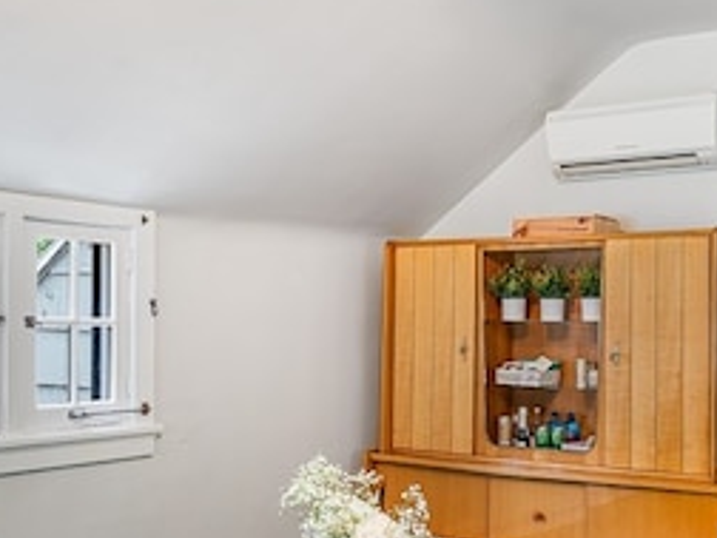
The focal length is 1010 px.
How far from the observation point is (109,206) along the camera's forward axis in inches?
143

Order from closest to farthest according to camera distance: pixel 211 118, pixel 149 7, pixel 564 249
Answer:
pixel 149 7 < pixel 211 118 < pixel 564 249

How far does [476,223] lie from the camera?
4.76 metres

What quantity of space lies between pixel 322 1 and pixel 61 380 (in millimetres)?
1525

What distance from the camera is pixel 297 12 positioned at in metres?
3.25

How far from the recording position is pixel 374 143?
4.09m

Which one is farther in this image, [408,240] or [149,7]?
[408,240]

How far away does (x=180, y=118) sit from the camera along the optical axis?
342cm

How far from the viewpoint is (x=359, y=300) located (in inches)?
181

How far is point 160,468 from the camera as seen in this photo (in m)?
3.77

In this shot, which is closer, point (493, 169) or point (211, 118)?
point (211, 118)

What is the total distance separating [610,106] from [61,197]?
7.23 feet

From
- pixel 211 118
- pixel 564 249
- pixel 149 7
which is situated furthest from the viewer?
pixel 564 249

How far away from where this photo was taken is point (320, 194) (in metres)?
4.20

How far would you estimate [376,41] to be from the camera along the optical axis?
355 centimetres

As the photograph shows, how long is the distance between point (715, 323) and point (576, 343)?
29.0 inches

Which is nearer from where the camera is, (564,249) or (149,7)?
(149,7)

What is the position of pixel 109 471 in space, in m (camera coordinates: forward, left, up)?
(3.61, 0.85, -0.71)

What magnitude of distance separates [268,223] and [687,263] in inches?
65.7

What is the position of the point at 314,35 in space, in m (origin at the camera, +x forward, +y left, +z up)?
(3.38, 0.13, 0.75)

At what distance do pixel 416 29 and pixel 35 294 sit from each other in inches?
61.3

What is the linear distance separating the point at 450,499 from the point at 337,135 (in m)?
1.56

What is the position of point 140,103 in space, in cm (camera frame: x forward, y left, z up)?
(328, 66, 50)
